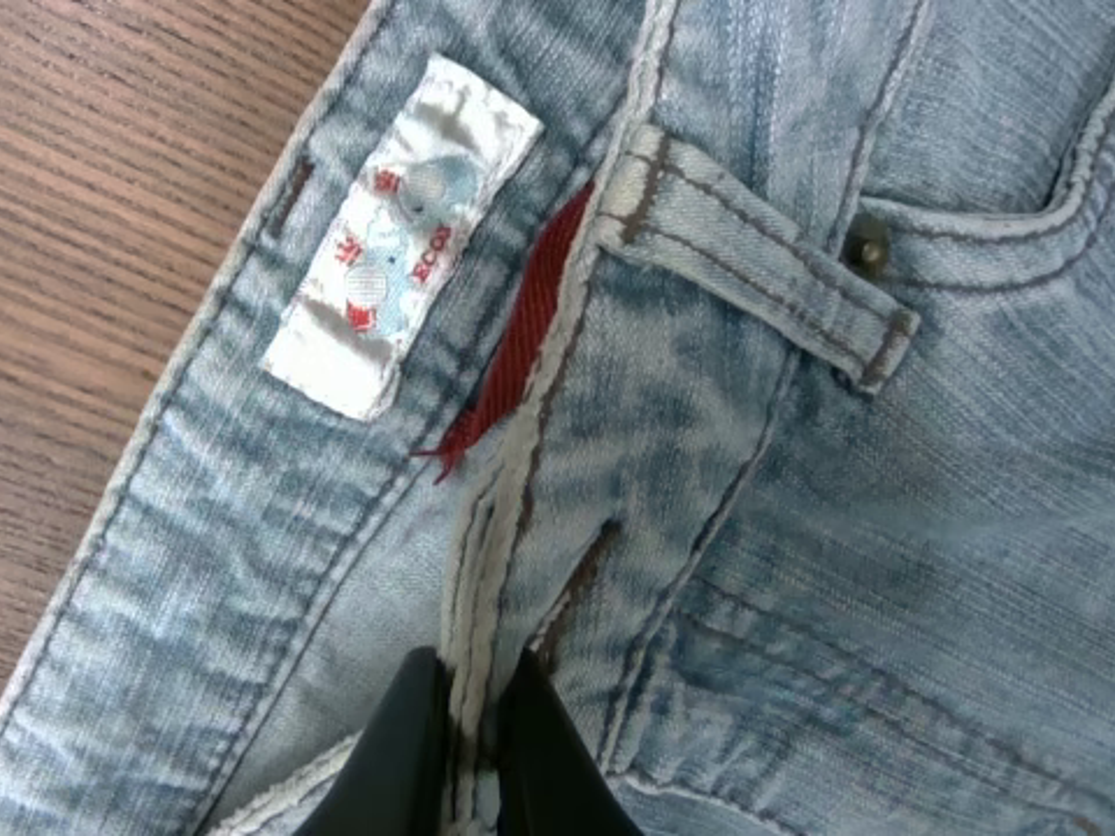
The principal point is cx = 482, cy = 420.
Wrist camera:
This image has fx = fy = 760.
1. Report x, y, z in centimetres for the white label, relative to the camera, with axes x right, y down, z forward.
(-0.5, -3.6, 10.4)
